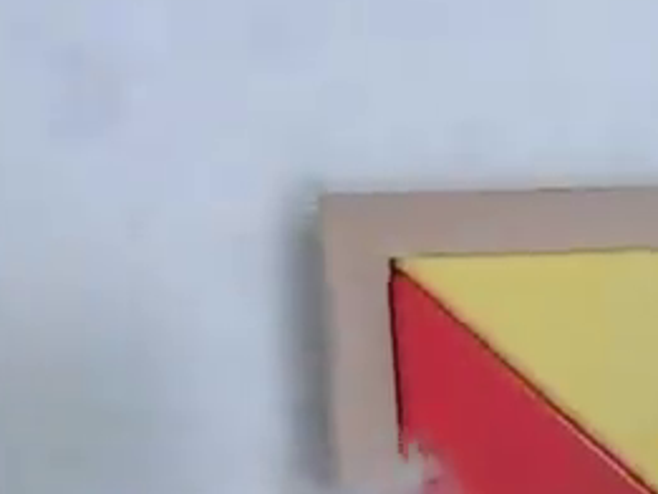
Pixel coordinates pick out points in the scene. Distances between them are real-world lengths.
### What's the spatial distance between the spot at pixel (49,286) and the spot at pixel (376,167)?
5.0 centimetres

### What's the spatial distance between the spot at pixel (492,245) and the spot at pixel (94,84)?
6.2 centimetres

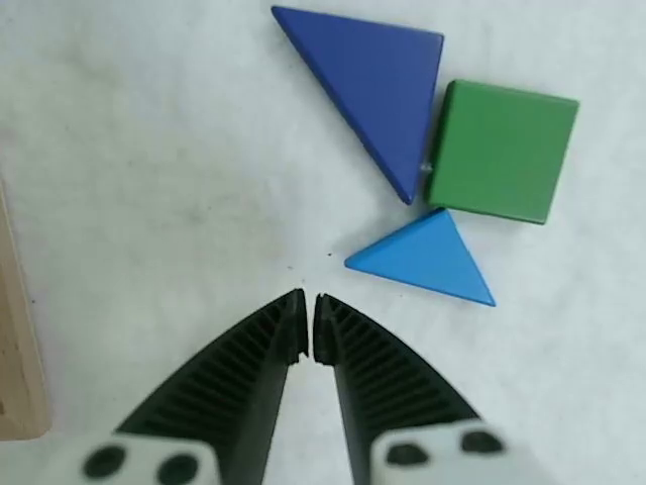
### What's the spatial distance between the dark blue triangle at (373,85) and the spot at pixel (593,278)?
9.2 centimetres

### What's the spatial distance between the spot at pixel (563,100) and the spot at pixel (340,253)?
7.7 centimetres

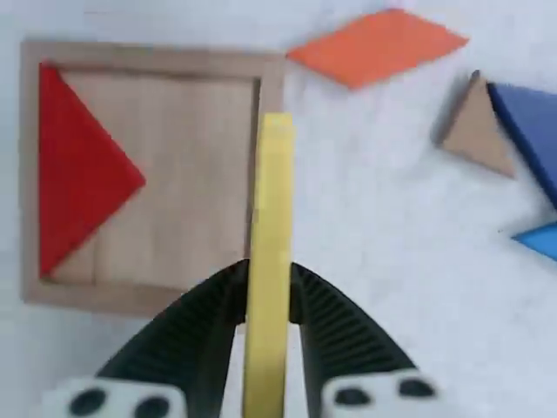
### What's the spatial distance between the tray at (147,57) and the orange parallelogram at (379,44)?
9.9 centimetres

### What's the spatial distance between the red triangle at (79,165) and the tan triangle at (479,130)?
17.6 centimetres

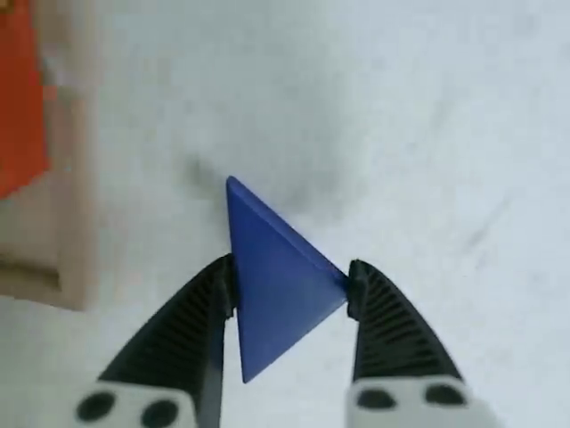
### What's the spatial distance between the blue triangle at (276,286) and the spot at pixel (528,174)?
8.7 centimetres

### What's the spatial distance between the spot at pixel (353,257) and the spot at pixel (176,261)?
6.7 centimetres

